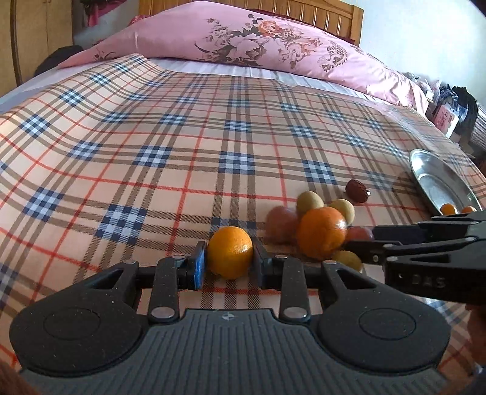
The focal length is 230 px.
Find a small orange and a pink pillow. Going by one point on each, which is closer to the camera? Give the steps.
Small orange: at (230, 251), depth ≈ 13.4 cm
Pink pillow: at (273, 36), depth ≈ 65.3 cm
Comparison: 13.4 < 65.3
Answer: small orange
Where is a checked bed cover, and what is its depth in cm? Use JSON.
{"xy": [146, 170], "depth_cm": 23.4}
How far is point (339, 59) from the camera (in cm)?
69.7
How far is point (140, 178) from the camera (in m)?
0.224
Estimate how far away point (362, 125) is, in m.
0.392
